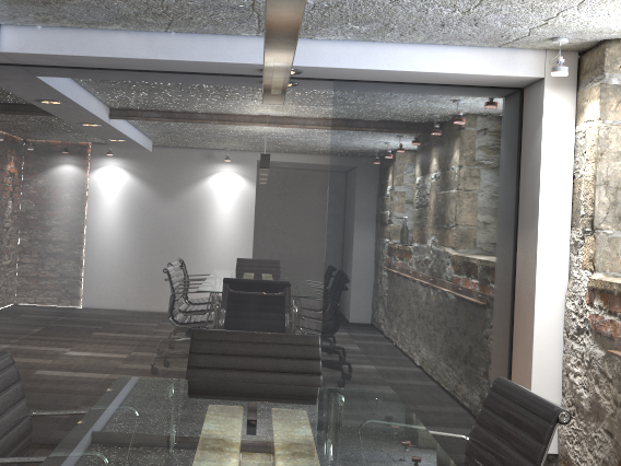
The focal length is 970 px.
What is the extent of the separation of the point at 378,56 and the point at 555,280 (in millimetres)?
1387

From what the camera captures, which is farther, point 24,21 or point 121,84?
point 121,84

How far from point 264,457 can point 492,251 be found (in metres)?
3.20

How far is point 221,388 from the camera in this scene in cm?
305

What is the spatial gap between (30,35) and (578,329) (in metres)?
2.99

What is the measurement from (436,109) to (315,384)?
7.08 feet

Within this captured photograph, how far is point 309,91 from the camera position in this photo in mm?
5164

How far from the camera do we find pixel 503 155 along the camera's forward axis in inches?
205

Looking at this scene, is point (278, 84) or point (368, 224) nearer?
point (278, 84)

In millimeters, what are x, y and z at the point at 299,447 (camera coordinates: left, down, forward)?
(29, 509, 2328)

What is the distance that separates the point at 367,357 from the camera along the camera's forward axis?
517 centimetres

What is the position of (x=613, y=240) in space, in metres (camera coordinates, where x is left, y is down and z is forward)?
(-1.36, 0.03, 4.52)

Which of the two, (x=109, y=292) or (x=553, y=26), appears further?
(x=109, y=292)

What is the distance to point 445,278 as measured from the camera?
17.0ft

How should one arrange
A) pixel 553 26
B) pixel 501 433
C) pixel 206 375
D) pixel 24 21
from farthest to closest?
pixel 24 21 > pixel 553 26 > pixel 206 375 > pixel 501 433

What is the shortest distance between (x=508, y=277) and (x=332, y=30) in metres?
1.65

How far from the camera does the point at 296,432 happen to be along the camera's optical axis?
2.49 m

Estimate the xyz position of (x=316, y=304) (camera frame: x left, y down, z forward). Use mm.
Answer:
(-29, 379, 5181)

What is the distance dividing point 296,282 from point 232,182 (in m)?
0.63

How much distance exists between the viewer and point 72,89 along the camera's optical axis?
16.7 ft

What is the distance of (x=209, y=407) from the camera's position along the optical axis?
2.74 metres

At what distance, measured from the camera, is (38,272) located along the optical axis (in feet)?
16.7

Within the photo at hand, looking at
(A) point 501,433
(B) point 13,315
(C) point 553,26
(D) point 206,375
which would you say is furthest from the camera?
(B) point 13,315
